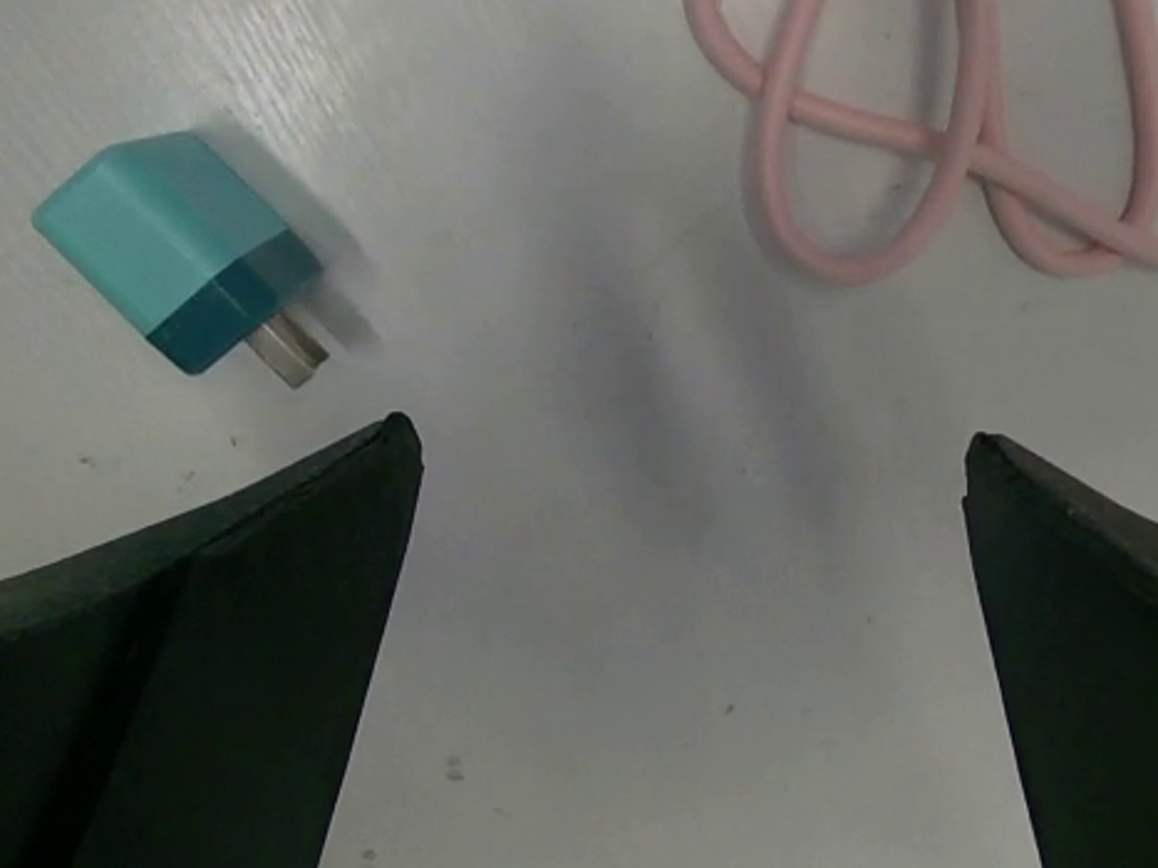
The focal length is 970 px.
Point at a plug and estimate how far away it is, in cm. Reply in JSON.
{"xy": [162, 226], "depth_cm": 19.3}
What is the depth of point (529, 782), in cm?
29.4
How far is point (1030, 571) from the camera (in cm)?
11.6
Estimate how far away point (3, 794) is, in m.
0.066
